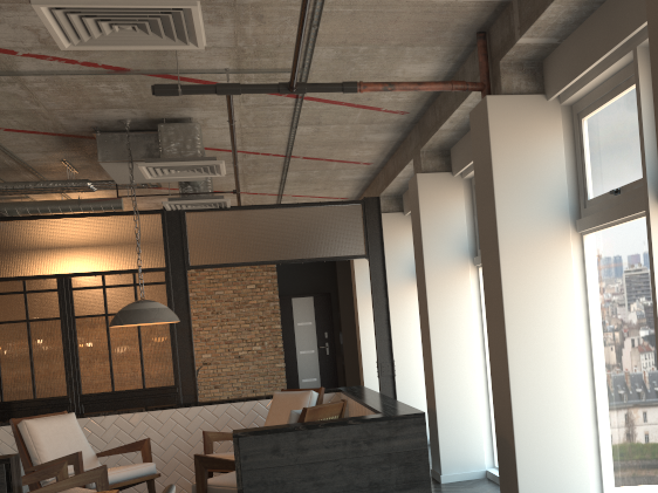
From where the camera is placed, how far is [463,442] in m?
8.27

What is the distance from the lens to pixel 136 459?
9301 mm

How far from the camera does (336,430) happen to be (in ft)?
19.8

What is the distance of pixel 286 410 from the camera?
8664 mm

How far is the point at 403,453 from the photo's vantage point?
6.05 meters

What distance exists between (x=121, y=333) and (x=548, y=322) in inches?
260

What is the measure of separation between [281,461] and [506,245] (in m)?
1.89

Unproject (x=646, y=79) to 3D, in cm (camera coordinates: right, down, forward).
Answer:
(150, -81, 452)

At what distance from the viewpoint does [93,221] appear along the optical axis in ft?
33.6

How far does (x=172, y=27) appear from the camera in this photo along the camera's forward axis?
174 inches

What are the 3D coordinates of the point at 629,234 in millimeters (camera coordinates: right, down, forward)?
(1571, -73, 4972)

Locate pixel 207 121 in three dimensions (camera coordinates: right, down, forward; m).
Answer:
(-0.90, -0.96, 8.09)

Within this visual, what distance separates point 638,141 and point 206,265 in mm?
6099

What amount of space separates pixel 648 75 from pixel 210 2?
7.42 ft

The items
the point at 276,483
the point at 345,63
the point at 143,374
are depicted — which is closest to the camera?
the point at 276,483

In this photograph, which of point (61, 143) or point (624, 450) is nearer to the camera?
point (624, 450)

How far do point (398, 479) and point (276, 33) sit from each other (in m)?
2.75

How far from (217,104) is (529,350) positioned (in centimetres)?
321

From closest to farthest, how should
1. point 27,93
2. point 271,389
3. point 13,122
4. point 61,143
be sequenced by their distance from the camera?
1. point 27,93
2. point 13,122
3. point 61,143
4. point 271,389

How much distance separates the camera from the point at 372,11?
18.0ft

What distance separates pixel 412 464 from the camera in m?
6.05

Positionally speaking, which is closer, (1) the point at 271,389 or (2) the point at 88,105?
(2) the point at 88,105
